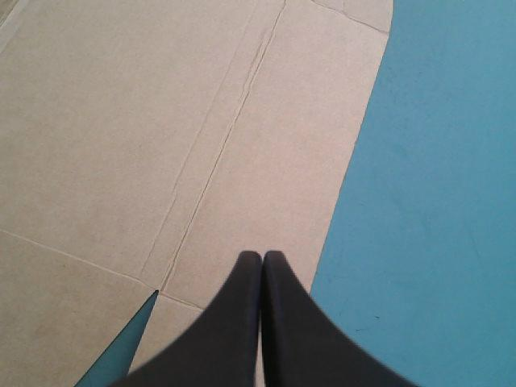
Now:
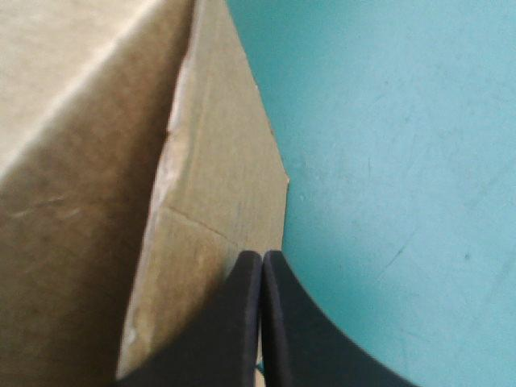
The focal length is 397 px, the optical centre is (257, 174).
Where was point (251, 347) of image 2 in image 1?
on the gripper
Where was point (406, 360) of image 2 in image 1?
[293, 130]
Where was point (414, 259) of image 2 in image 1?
[292, 69]
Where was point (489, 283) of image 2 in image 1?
[338, 81]
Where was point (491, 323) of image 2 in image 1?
[341, 104]
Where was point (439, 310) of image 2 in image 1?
[310, 98]
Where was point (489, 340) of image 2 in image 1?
[341, 114]
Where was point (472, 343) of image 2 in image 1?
[331, 117]
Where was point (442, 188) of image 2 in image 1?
[304, 26]
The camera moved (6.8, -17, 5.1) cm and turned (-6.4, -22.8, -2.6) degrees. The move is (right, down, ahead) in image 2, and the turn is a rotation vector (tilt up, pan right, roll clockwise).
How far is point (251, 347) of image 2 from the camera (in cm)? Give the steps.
Match in image 1: it moves with the camera, so can't triangulate
Depth ≈ 7.2 cm
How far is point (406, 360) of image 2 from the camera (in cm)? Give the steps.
Match in image 1: (293, 130)
Lens distortion: small
With the camera's turn undone = (293, 130) rotated by (6.4, 22.8, 2.6) degrees = (474, 81)
Shift in y = 81 - 360 = -279 px
Pixels from centre = 81 - 174 = -93 px
Depth = (focal length × move down - pixels from centre × move ahead) / shift = (397 × (-17) - (-93) × 5.1) / (-279) = (-6749 - (-474.3)) / (-279) = -6274.7 / (-279) = 22.5 cm
